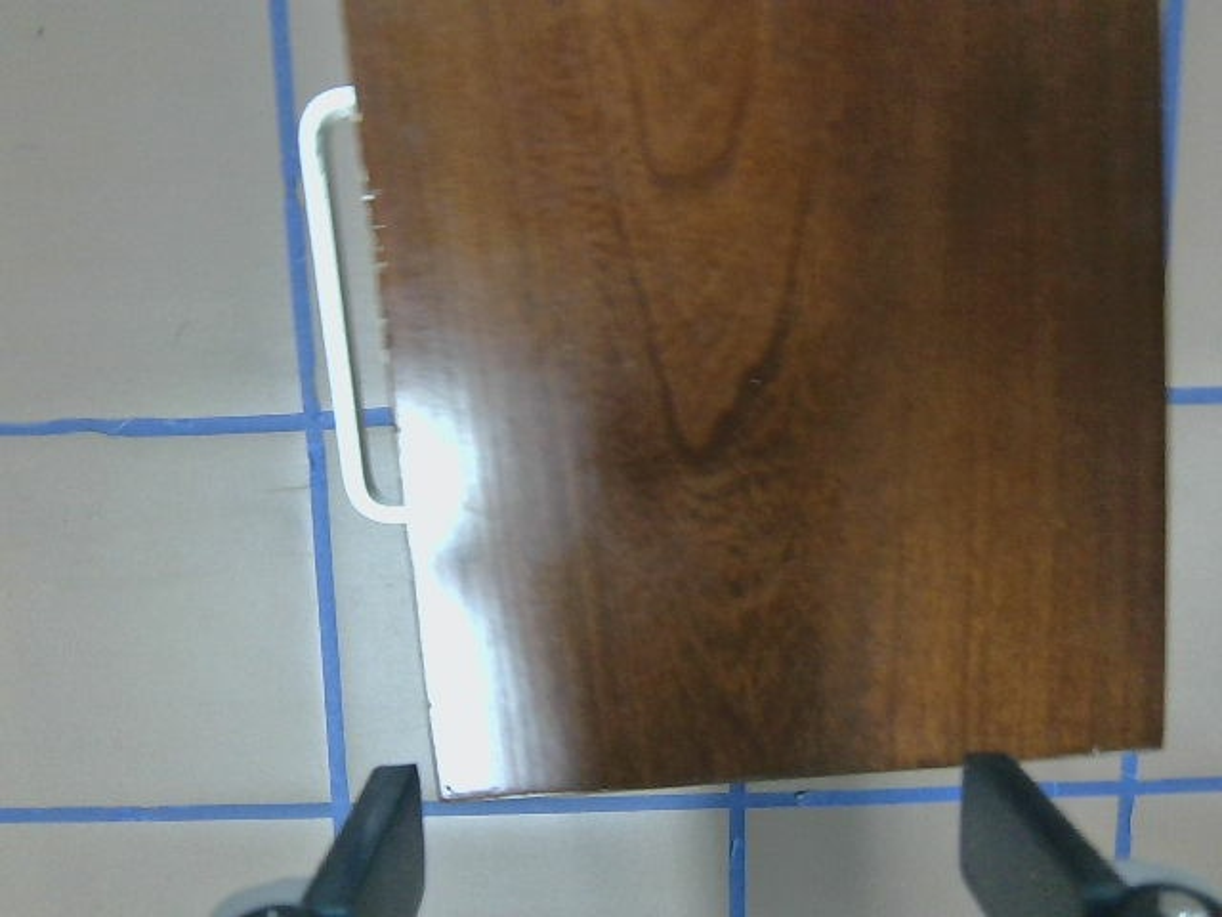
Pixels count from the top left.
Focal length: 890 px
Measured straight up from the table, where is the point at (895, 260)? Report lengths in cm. 21.1 cm.
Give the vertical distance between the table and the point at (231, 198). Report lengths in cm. 0.0 cm.
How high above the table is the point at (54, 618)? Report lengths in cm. 0.0 cm.
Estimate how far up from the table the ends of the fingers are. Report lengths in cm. 35.8 cm.
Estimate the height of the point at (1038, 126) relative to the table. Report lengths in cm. 21.0 cm.
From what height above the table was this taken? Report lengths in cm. 50.8 cm.
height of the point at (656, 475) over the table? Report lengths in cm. 21.3 cm.
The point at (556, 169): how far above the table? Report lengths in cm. 21.5 cm.
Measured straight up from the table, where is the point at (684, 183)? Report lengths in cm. 21.3 cm.
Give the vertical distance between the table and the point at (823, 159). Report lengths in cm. 21.2 cm.
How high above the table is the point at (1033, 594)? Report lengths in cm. 21.0 cm.
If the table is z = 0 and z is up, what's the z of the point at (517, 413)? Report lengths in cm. 21.5 cm.
